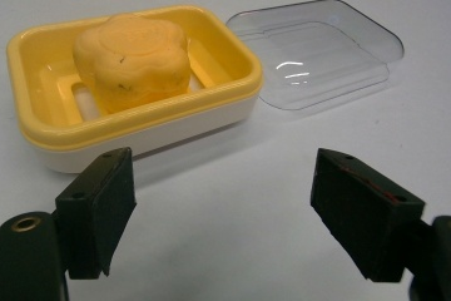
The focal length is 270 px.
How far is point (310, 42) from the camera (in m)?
0.245
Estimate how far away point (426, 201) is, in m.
0.154
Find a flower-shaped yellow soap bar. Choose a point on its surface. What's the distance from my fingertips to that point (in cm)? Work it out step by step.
Where the fingertips would meet: pixel (219, 168), depth ≈ 11.4 cm
Flower-shaped yellow soap bar: pixel (130, 59), depth ≈ 13.3 cm
Forward = object depth - fingertip depth = 13.3 - 11.4 = 1.9 cm
Right of the fingertips ≈ -4.2 cm
Down from the fingertips ≈ -5.2 cm
Straight-line distance = √(forward² + right² + down²) = √(1.9² + (-4.2)² + (-5.2)²) = 6.9 cm
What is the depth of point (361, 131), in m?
0.183
